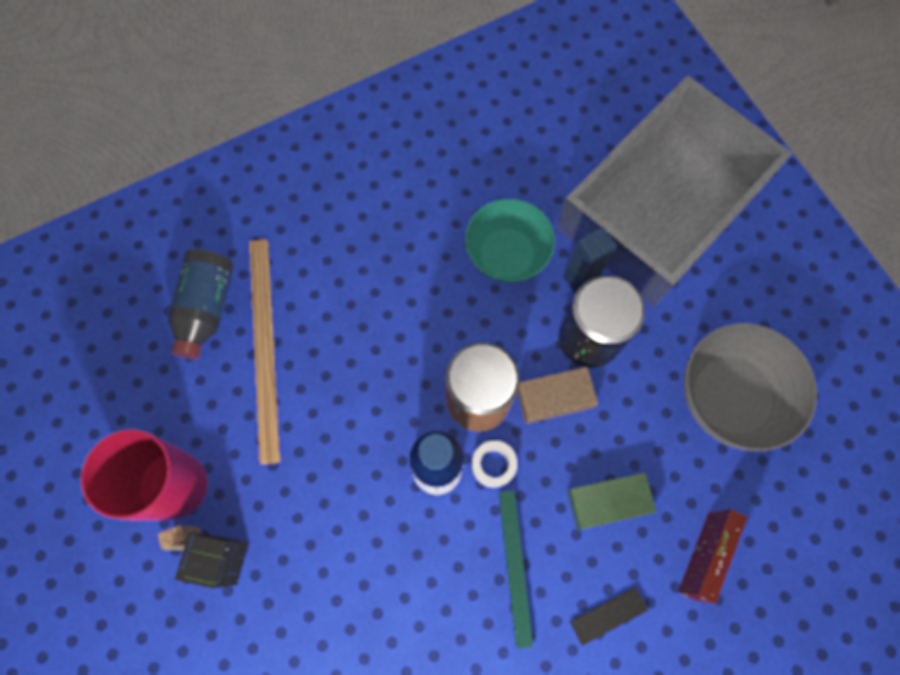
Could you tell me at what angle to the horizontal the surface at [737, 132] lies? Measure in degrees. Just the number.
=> 89
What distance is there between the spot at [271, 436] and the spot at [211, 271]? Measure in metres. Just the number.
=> 0.198
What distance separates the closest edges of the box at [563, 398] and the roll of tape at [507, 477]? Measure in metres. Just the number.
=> 0.035
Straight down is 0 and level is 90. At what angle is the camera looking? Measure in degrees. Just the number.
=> 17
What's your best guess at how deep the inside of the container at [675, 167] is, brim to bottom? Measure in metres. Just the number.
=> 0.068
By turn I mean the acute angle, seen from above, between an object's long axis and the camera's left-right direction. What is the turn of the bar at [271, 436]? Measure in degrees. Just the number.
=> 83
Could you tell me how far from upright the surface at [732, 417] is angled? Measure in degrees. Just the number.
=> 90
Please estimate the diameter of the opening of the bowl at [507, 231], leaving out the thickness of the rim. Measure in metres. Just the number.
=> 0.101
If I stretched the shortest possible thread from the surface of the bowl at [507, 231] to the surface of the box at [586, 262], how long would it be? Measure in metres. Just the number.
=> 0.021
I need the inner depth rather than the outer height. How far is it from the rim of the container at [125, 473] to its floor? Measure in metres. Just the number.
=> 0.119
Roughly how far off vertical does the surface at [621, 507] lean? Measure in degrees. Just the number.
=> 90
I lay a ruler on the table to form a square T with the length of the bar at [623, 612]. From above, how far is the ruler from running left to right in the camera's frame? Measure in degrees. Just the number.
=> 63
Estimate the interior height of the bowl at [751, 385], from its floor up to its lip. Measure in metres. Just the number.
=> 0.049
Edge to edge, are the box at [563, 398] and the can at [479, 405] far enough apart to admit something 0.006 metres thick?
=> Yes
